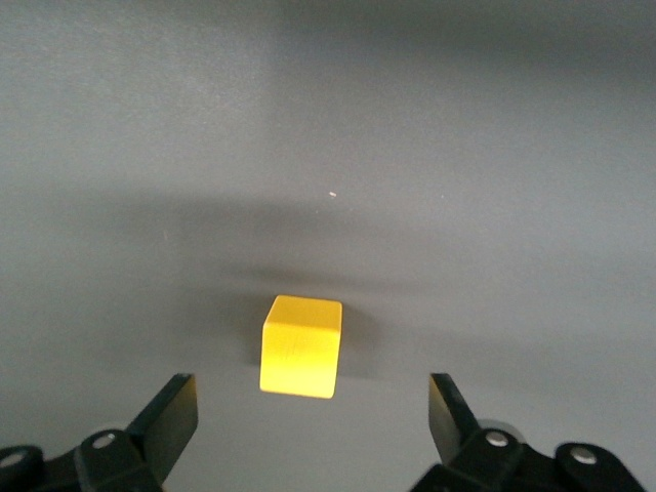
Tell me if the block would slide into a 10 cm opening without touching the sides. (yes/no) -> Yes.
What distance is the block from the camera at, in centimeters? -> ~25.1 cm.
